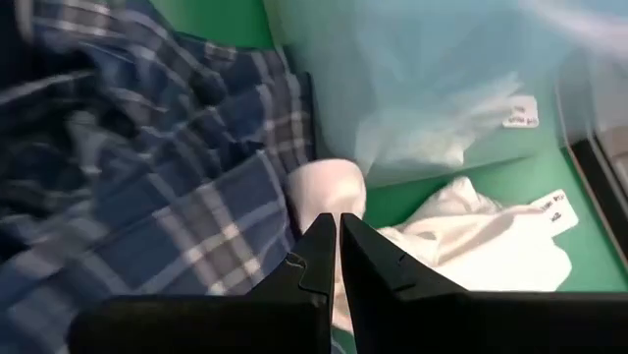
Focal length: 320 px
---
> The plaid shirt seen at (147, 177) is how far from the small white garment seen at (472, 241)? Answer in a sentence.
distance from the small white garment seen at (472, 241) to the plaid shirt seen at (147, 177) is roughly 218mm
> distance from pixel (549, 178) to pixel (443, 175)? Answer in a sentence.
As the crow flies, pixel (549, 178) to pixel (443, 175) is 120mm.
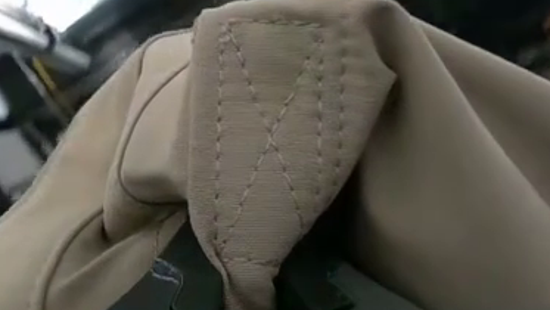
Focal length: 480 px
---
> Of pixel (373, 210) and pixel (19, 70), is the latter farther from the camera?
yes
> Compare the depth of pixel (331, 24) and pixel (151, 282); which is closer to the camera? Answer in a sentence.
When pixel (331, 24) and pixel (151, 282) are compared by distance to the camera, the closer is pixel (151, 282).
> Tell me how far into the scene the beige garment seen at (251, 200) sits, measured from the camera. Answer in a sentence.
The distance from the camera to the beige garment seen at (251, 200) is 82mm.
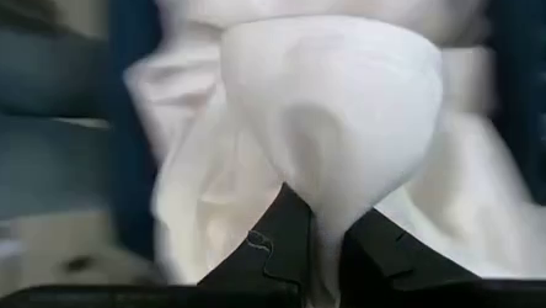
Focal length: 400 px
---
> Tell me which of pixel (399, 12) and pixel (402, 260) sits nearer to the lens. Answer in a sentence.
Of pixel (399, 12) and pixel (402, 260), the camera is closer to pixel (402, 260).
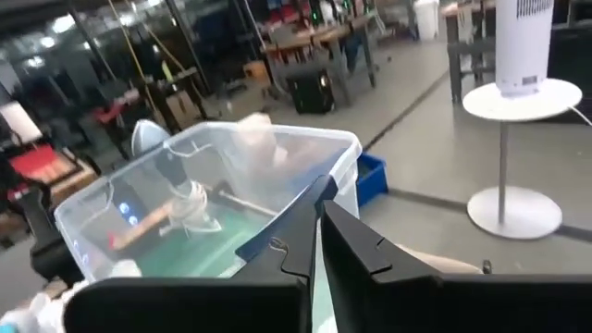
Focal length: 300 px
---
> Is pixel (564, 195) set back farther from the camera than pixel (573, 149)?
no
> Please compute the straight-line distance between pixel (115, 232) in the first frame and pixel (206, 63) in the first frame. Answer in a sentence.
The Euclidean distance from pixel (115, 232) in the first frame to pixel (206, 63) in the first frame measures 114mm.
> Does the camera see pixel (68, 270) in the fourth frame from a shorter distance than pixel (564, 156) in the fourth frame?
yes
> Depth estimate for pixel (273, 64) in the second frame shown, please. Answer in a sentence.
The camera's distance to pixel (273, 64) in the second frame shown comes out to 86mm.
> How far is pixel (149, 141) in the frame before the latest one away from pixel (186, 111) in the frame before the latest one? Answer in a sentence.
Between pixel (149, 141) in the frame before the latest one and pixel (186, 111) in the frame before the latest one, the distance is 48mm.
